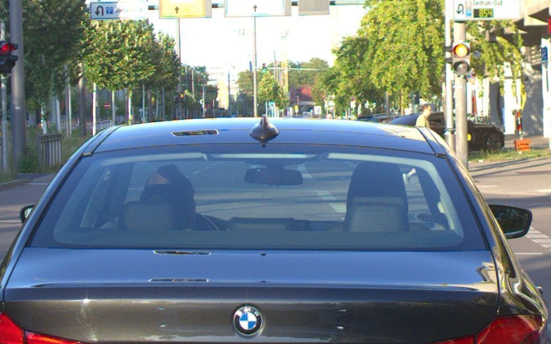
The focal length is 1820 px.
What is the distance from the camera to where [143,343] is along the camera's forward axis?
15.2 ft

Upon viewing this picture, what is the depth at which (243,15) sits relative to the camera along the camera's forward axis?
245 feet

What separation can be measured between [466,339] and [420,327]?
13 cm

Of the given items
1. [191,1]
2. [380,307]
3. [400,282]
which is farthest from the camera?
[191,1]

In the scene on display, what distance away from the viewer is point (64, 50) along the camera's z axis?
62.4 meters

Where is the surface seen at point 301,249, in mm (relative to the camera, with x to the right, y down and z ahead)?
(72, 216, 5115)

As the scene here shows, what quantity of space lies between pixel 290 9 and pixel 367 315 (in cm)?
7065

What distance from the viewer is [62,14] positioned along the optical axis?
2425 inches

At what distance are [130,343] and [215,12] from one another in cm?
7076

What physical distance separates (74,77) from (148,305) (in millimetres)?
68037

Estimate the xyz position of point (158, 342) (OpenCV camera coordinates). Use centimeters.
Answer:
(-30, 43, 459)

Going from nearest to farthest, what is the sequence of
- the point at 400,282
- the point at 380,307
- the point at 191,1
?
the point at 380,307
the point at 400,282
the point at 191,1

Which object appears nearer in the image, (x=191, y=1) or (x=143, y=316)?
(x=143, y=316)

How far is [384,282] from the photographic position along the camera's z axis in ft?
16.4

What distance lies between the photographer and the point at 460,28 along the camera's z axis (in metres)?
50.7

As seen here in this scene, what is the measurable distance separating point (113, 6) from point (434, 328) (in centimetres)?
7115

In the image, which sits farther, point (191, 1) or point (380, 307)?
point (191, 1)

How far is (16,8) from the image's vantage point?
2012 inches

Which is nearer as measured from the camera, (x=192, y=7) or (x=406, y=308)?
(x=406, y=308)

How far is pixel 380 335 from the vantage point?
458 cm

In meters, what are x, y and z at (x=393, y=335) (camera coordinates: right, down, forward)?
(0.30, 0.41, 4.59)

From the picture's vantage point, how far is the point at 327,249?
5.16 meters

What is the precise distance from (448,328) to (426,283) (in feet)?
0.53
